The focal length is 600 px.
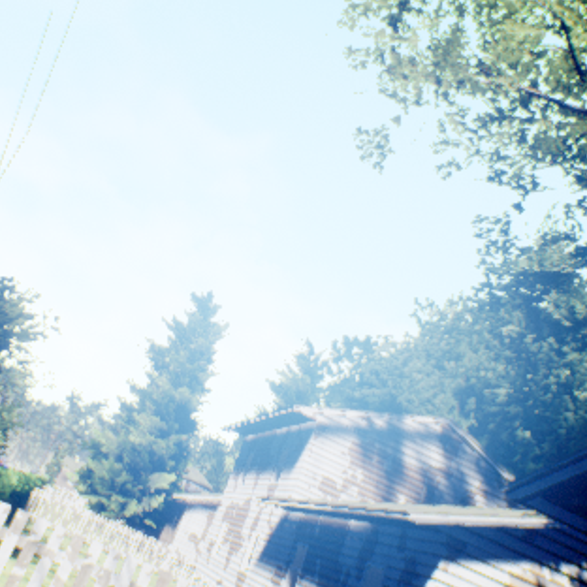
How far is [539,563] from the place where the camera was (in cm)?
1412

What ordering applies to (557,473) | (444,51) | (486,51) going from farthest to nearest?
(486,51) → (444,51) → (557,473)

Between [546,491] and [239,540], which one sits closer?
[546,491]

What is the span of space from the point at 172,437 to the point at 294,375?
38.8ft

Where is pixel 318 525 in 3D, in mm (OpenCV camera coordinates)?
(693, 7254, 19455)

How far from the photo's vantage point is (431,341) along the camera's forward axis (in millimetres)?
42531

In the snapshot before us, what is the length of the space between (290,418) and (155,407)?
28920 mm

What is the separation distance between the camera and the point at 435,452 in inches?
995

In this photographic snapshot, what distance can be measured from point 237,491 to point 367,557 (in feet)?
47.5

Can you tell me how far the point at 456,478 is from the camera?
25279mm

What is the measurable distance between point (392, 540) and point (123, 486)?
36.9 meters

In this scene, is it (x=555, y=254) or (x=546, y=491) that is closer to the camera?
(x=546, y=491)

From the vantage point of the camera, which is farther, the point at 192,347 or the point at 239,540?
the point at 192,347

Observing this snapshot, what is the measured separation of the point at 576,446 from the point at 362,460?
1733 centimetres

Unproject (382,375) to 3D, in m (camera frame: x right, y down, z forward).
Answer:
(5.54, 5.15, 39.74)

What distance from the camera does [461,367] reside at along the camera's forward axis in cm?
4303

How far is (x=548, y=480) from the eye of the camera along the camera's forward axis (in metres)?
7.42

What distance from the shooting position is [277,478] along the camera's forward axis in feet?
85.9

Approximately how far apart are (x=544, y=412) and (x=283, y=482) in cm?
1843

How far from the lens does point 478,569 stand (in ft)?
44.5

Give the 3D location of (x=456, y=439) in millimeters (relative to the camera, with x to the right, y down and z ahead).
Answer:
(6539, 5911, 25774)

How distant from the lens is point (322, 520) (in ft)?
63.6

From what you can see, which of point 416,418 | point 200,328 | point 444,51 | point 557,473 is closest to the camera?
point 557,473
